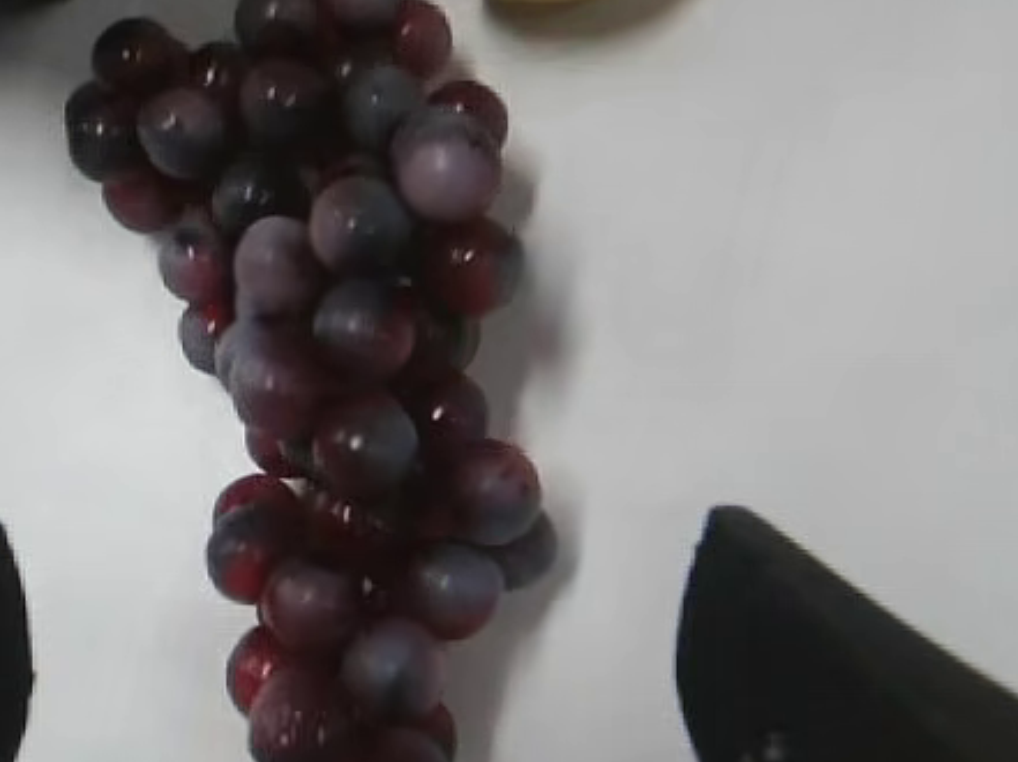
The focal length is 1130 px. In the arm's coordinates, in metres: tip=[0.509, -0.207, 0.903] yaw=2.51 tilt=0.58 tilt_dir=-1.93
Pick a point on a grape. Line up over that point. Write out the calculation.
Grape: pixel (342, 442)
Spot straight below the gripper: (432, 573)
Offset right in the image: about -0.014 m
Offset up in the image: about 0.024 m
Image right, in the arm's axes = (cos(yaw), sin(yaw)) = (cos(2.51), sin(2.51)) = (-0.807, 0.590)
Image up, in the arm's axes = (-sin(yaw), cos(yaw)) = (-0.590, -0.807)
Move = offset right * image right + offset up * image up = -0.014 * (-0.807, 0.590) + 0.024 * (-0.590, -0.807) = (-0.003, -0.028) m
New position = tip + move = (0.509, -0.207) + (-0.003, -0.028) = (0.506, -0.235) m
Length of the move = sqrt((-0.003)^2 + (-0.028)^2) = 0.028 m
Lined up before moving (within 0.02 m)? 0.028 >= 0.02, so no
